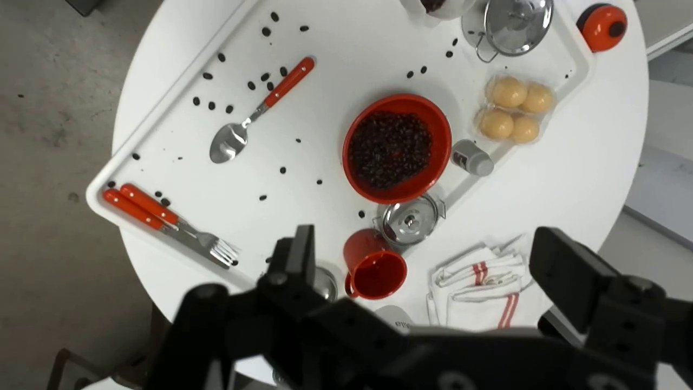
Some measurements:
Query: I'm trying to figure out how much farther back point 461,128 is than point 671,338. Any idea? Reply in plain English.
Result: Depth-wise, point 461,128 exceeds point 671,338 by 53.6 cm.
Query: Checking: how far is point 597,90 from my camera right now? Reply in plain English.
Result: The picture puts point 597,90 at a depth of 68.5 cm.
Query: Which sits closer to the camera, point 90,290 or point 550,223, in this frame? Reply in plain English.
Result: Of point 90,290 and point 550,223, the camera is closer to point 550,223.
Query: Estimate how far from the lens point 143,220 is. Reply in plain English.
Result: The picture puts point 143,220 at a depth of 57.7 cm.
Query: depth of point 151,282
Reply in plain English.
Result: The distance from the camera to point 151,282 is 63.7 cm.
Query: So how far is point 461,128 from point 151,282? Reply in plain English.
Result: As the crow flies, point 461,128 to point 151,282 is 56.0 cm.
